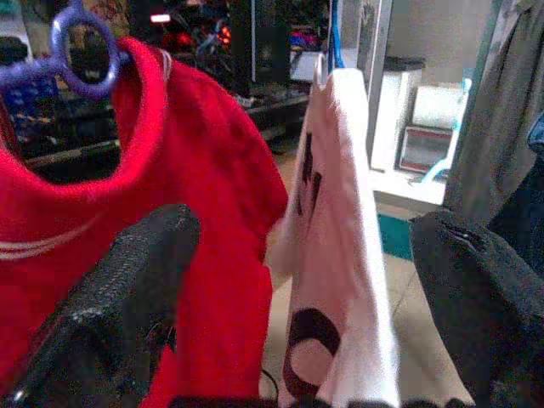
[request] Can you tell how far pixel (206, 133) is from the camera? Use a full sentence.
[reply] Pixel (206, 133) lies at roughly 290 mm from the camera.
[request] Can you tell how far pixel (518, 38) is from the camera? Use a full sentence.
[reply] Pixel (518, 38) lies at roughly 1151 mm from the camera.
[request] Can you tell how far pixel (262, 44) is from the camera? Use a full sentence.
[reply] Pixel (262, 44) lies at roughly 873 mm from the camera.
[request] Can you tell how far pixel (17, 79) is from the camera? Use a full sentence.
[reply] Pixel (17, 79) lies at roughly 158 mm from the camera.
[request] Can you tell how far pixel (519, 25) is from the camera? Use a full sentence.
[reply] Pixel (519, 25) lies at roughly 1193 mm from the camera.
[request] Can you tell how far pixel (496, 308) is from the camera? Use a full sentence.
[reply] Pixel (496, 308) lies at roughly 66 mm from the camera.
